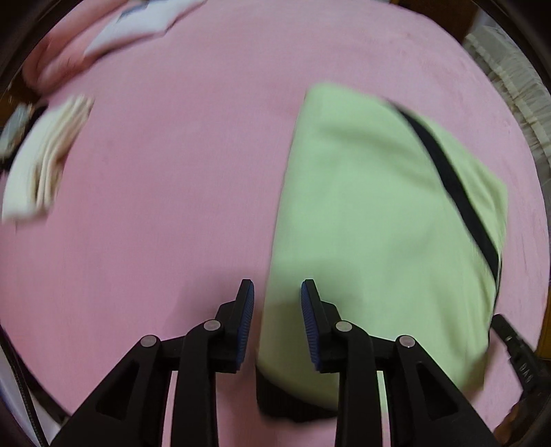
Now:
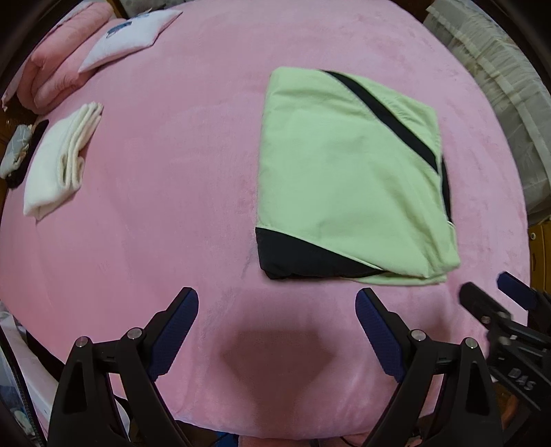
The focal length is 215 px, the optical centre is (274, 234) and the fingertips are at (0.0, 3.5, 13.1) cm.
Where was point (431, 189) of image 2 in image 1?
[484, 305]
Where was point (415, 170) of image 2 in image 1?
[474, 278]
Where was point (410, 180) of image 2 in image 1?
[466, 296]
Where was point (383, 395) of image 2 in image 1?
out of view
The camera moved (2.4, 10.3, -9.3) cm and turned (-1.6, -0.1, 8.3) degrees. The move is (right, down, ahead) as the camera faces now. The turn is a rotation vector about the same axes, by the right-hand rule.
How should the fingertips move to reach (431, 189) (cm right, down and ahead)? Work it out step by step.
Match in image 1: (484, 305)
Lens distortion: too large to triangulate
Estimated depth ≈ 23.8 cm
Right of the camera ≈ 22.2 cm
Down from the camera ≈ -6.4 cm
Offset = (right, down, depth) − fingertips = (22.2, -6.4, 23.8) − (0.0, 3.5, 13.1) = (22.2, -9.9, 10.7) cm
Between the fingers? no
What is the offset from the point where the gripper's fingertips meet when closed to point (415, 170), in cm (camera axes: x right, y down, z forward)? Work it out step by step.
Match in image 1: (474, 278)
Lens distortion: too large to triangulate
Estimated depth ≈ 24.3 cm
Right of the camera ≈ 19.8 cm
Down from the camera ≈ -9.1 cm
Offset = (right, down, depth) − fingertips = (19.8, -9.1, 24.3) − (0.0, 3.5, 13.1) = (19.8, -12.6, 11.2) cm
Between the fingers? no
